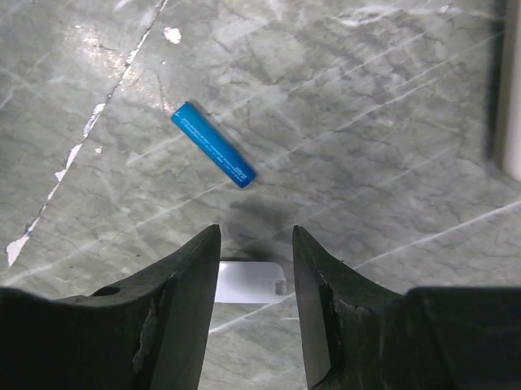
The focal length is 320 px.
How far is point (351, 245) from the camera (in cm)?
16.6
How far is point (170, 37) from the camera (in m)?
0.126
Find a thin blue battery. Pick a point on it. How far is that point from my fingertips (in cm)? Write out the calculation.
Where the fingertips would meet: pixel (255, 233), depth: about 14.9 cm
Thin blue battery: pixel (189, 119), depth: about 13.5 cm
Ahead = object depth - fingertip depth = 13.5 - 14.9 = -1.4 cm
Right of the fingertips: about -2.7 cm
Down from the fingertips: about -4.9 cm
Total distance = sqrt(ahead^2 + right^2 + down^2) = sqrt((-1.4)^2 + (-2.7)^2 + (-4.9)^2) = 5.8 cm
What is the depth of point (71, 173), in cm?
15.0
